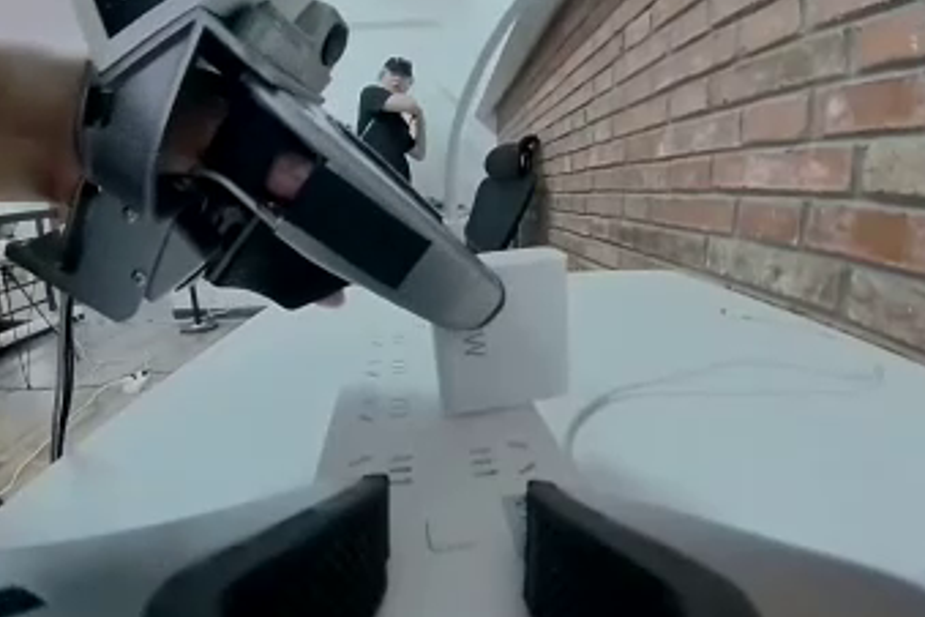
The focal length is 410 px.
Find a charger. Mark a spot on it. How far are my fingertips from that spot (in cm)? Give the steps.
Where the fingertips would meet: at (424, 474), depth ≈ 10.7 cm
Charger: at (508, 334), depth ≈ 15.2 cm
Forward = object depth − fingertip depth = 15.2 − 10.7 = 4.5 cm
Right of the fingertips ≈ 2.9 cm
Down from the fingertips ≈ -3.3 cm
Distance = √(forward² + right² + down²) = √(4.5² + 2.9² + (-3.3)²) = 6.3 cm
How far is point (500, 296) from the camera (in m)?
0.145
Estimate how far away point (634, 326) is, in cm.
37.4
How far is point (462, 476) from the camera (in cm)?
12.2
